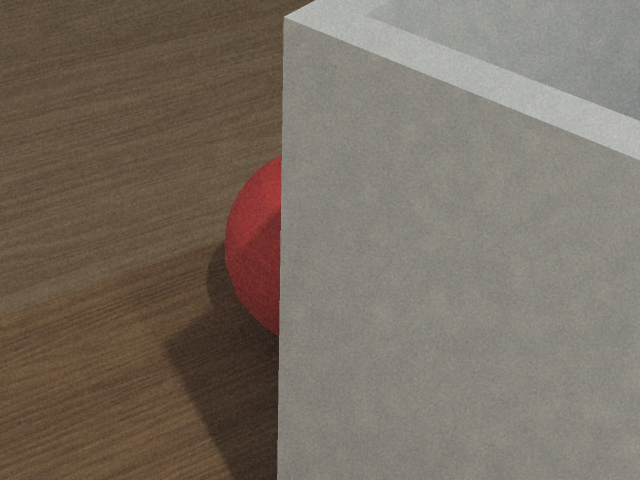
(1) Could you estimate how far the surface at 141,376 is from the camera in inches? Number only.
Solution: 14.2
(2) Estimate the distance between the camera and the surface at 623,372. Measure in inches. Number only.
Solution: 7.4
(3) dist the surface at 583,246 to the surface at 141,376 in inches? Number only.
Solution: 8.4
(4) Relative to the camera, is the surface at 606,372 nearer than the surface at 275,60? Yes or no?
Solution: yes
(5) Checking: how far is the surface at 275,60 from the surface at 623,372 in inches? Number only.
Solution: 89.1
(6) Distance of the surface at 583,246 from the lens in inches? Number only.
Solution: 7.1
